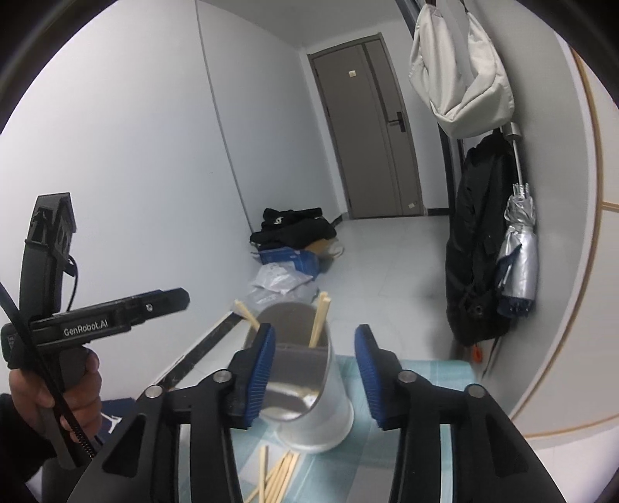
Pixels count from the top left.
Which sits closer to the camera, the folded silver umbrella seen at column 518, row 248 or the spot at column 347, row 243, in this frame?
the folded silver umbrella seen at column 518, row 248
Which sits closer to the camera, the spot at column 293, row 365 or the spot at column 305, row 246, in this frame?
the spot at column 293, row 365
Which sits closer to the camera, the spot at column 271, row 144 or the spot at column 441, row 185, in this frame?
the spot at column 271, row 144
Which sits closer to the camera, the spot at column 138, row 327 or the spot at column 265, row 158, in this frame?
the spot at column 138, row 327
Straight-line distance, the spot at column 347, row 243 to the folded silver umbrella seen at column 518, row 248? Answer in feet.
5.9 ft
